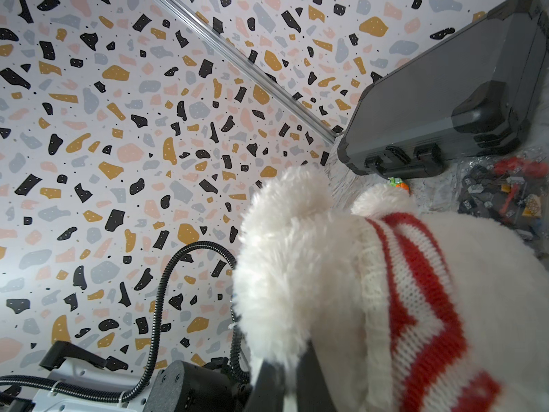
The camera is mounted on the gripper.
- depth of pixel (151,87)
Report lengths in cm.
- It's 71.3 cm away.
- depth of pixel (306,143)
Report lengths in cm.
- The depth is 87.6 cm.
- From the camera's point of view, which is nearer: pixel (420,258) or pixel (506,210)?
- Pixel (420,258) is closer to the camera.
